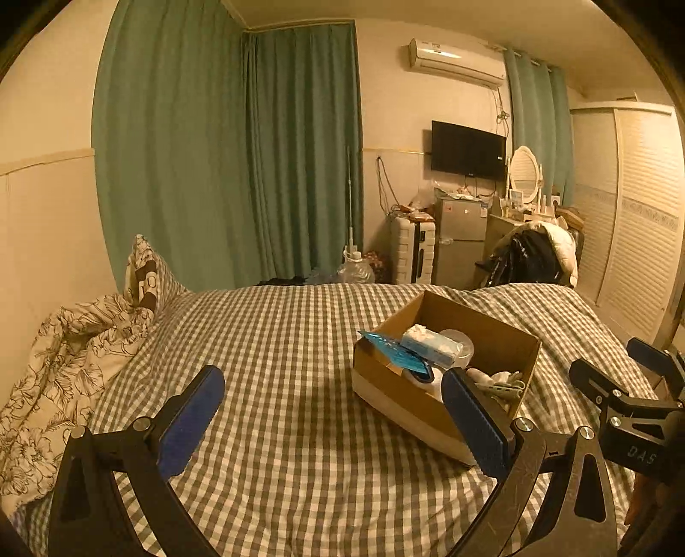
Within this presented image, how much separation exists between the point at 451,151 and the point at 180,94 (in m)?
1.956

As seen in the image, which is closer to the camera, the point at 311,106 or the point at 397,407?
the point at 397,407

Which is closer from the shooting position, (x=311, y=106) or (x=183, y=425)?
(x=183, y=425)

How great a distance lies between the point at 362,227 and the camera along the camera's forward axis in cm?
216.5

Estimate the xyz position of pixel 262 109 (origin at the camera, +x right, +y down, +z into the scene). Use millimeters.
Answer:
(-589, -1544, 1773)

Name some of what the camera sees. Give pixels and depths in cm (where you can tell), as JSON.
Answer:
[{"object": "tissue packet", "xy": [430, 343], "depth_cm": 29.5}, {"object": "open cardboard box", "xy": [492, 339], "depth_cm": 35.8}, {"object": "crumpled floral quilt", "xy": [64, 369]}, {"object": "pillow", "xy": [144, 270], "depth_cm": 48.6}, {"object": "blue blister pack", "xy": [394, 350], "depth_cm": 29.3}]

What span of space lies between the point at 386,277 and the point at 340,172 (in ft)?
3.096

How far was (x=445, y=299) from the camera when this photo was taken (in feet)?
1.324

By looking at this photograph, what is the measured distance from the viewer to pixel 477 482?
8.81 inches

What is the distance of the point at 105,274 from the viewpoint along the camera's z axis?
0.586 m

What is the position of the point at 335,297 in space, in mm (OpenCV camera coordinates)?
(8, 9, 632)

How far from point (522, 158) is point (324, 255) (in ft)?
6.800

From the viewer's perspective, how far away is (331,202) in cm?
214.0

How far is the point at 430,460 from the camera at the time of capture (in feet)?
0.902

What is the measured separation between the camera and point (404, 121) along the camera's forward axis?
1.757 m

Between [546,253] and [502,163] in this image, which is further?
[502,163]

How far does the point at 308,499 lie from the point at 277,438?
10.1 cm

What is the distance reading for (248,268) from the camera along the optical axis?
2000 mm
